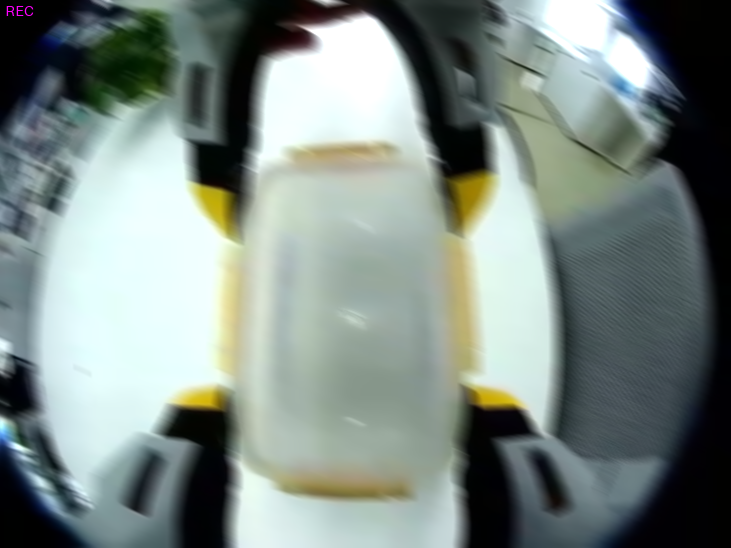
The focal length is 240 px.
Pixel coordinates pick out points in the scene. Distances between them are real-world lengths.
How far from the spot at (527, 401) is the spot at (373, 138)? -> Approximately 287mm
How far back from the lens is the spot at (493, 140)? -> Approximately 222mm
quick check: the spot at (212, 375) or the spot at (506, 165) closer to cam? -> The spot at (212, 375)
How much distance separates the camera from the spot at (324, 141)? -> Approximately 223mm
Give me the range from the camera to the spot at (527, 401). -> Approximately 145mm
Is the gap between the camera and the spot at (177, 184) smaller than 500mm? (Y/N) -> Y
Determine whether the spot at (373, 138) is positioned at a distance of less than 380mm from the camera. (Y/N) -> Y
